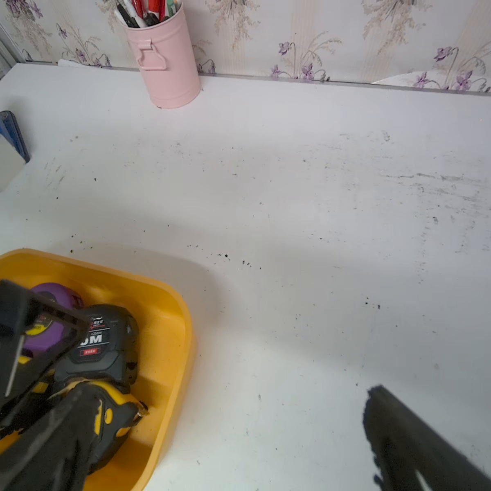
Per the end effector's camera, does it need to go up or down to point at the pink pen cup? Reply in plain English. In this camera frame, the fingers aim at the pink pen cup once they move up.
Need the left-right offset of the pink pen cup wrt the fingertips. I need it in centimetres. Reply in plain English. Centering the tool tip on the pink pen cup calls for a sideways translation of 9.4 cm to the left.
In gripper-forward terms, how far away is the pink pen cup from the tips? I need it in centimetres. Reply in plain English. The forward distance from the fingertips along the gripper's pointing direction to the pink pen cup is 40.2 cm.
